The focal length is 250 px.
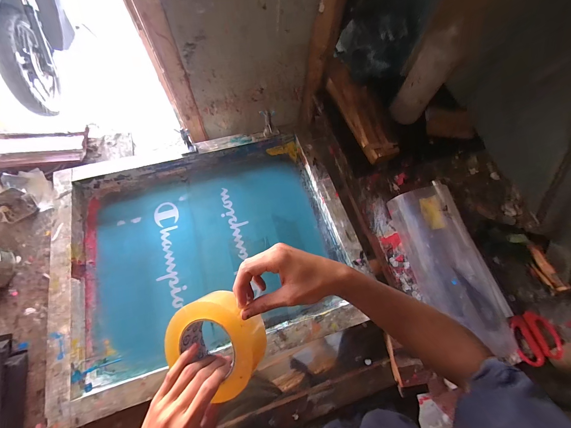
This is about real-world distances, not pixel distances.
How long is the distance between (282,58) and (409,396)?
30.49 inches

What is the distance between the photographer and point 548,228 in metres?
0.850

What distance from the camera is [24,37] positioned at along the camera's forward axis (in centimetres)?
113.3

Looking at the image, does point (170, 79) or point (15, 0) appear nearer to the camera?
point (170, 79)

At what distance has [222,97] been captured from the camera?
63.2 centimetres

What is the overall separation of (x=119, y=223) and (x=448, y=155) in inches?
32.00

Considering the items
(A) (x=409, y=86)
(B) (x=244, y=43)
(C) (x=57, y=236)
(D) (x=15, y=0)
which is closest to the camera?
(C) (x=57, y=236)

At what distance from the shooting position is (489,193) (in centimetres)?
60.1

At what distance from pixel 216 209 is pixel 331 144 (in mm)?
337

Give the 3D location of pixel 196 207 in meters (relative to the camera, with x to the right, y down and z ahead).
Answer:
(-0.200, -0.014, 0.558)

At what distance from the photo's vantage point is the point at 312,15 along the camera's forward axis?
20.32 inches

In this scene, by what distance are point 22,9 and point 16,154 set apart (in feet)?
3.650

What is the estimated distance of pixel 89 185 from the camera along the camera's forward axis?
1.817 ft

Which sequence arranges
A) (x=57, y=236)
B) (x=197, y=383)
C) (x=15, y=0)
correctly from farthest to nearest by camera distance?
(x=15, y=0) > (x=57, y=236) > (x=197, y=383)

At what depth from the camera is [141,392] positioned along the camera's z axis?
38.4 cm

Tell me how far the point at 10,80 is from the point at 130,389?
1450 millimetres

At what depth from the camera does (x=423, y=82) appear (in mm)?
553

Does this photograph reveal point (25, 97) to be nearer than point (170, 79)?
No

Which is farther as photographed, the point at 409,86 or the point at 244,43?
the point at 409,86

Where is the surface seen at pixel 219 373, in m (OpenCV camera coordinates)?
(-0.079, 0.192, 0.299)

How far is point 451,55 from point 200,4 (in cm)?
49.7

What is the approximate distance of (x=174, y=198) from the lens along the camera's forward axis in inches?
22.26

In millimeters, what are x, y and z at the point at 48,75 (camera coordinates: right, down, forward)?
(-1203, -705, 1255)
